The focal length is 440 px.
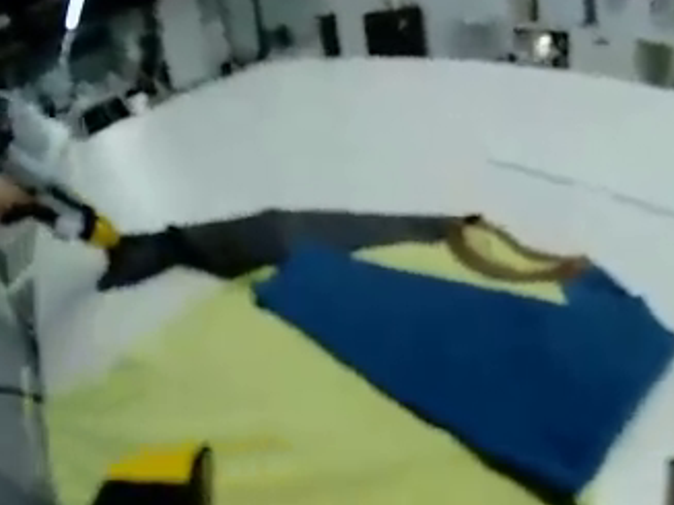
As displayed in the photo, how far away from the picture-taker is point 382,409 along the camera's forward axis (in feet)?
0.838

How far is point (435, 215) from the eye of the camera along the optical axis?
43.5 centimetres

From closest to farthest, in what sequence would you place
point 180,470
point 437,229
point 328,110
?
point 180,470
point 437,229
point 328,110

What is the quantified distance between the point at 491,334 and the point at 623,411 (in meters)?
0.106

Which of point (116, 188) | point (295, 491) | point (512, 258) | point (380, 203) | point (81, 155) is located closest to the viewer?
point (295, 491)

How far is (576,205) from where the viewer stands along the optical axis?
404 mm

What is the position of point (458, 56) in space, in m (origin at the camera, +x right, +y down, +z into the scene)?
(0.786, -1.362, 2.694)

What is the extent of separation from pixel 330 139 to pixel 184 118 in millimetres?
702

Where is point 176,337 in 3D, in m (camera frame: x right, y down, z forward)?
(-0.144, 0.072, 0.361)

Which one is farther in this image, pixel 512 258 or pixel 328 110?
pixel 328 110

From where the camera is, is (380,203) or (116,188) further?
(116,188)

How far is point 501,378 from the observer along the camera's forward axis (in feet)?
0.813

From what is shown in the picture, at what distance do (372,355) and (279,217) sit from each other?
0.755ft

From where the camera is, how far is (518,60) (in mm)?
2718

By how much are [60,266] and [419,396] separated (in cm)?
55.4

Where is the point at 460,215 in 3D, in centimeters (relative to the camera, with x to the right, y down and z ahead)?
(12.3, -3.7, 42.1)

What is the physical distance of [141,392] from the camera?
1.025ft

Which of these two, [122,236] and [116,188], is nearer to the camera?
[122,236]

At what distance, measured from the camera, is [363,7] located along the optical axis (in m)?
2.773

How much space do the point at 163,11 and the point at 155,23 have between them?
19.9 cm

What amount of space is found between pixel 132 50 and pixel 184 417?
19.492 feet

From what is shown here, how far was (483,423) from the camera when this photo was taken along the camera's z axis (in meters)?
0.225

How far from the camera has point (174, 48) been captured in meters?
5.157
